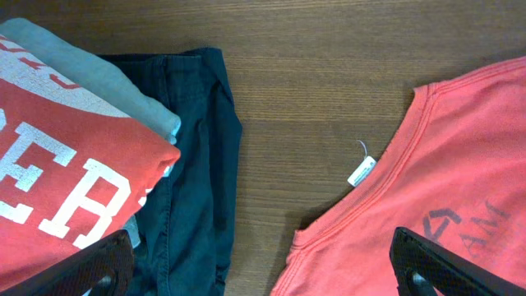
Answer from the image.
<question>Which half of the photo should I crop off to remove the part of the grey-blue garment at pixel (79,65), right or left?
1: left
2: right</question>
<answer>1: left</answer>
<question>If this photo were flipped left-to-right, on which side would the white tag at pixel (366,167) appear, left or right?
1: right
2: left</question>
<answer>2: left</answer>
